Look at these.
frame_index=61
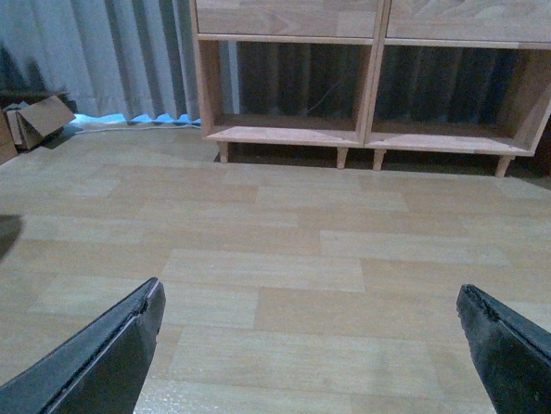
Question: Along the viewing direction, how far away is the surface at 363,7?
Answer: 1160 mm

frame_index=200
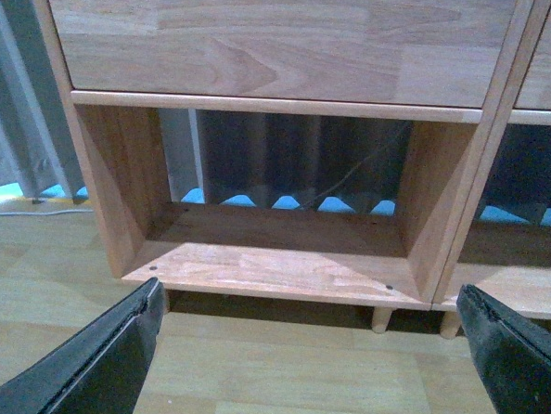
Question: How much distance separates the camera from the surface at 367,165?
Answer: 883 mm

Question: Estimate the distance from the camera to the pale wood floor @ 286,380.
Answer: 659 mm

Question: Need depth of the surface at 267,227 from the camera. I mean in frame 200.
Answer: 854 mm

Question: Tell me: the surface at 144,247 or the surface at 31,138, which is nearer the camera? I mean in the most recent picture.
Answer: The surface at 144,247

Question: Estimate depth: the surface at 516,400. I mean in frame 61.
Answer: 79 mm

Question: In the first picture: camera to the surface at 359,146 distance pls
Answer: 1431 mm

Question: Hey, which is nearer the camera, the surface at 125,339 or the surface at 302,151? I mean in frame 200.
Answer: The surface at 125,339

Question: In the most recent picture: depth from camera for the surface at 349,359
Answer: 694 mm

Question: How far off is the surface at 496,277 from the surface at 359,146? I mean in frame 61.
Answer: 703 mm

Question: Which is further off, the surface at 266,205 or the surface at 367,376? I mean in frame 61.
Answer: The surface at 266,205

